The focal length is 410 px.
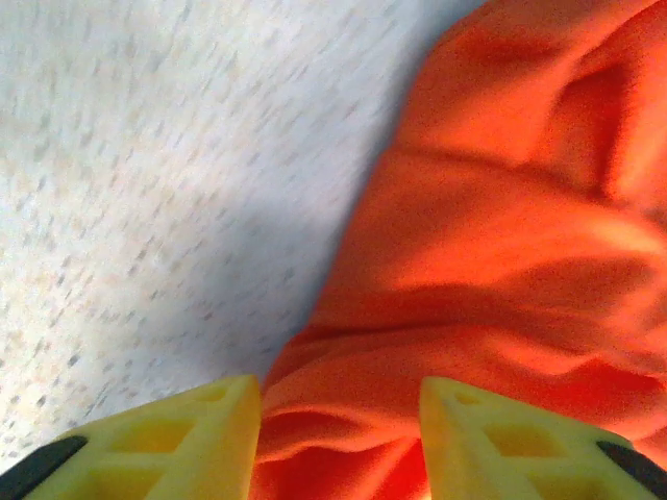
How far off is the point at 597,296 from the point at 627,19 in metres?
0.12

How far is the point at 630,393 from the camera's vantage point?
0.21 m

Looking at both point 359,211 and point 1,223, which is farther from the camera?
point 359,211

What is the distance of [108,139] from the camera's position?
15.8 centimetres

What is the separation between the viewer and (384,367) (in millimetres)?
166

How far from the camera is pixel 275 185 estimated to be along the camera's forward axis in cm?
18.6

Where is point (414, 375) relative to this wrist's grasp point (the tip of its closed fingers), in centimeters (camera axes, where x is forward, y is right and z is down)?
(7.0, 3.1, 1.7)

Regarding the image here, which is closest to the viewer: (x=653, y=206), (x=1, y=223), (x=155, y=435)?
(x=155, y=435)

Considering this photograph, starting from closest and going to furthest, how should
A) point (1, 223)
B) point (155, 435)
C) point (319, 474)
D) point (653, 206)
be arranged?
point (155, 435) < point (1, 223) < point (319, 474) < point (653, 206)

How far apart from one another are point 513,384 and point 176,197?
167 mm

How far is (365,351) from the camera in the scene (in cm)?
17.4

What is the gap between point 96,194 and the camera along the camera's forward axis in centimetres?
15.9

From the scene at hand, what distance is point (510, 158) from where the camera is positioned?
0.19 meters

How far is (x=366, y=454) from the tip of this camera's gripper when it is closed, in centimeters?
9.9

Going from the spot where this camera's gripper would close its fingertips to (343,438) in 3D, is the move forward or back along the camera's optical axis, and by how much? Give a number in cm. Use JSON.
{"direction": "forward", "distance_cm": 6.2}

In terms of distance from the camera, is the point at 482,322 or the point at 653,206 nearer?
the point at 482,322

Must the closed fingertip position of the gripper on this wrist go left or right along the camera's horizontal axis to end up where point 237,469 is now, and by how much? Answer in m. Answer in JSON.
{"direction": "left", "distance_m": 0.020}

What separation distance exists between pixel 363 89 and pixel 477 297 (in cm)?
11.5

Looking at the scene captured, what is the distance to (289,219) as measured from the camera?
190 millimetres

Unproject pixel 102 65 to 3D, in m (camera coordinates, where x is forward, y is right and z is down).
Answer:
(0.155, -0.089, -0.071)

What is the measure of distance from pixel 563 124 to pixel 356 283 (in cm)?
13.0

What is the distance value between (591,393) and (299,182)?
182 millimetres

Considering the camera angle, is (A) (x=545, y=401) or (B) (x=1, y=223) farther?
(A) (x=545, y=401)

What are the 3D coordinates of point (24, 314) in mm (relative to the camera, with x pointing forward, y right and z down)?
(153, -118, 25)

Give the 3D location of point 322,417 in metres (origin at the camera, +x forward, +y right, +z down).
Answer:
(0.157, -0.004, 0.065)

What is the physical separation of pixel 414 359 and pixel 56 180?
6.19 inches

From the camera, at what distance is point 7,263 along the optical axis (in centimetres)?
15.0
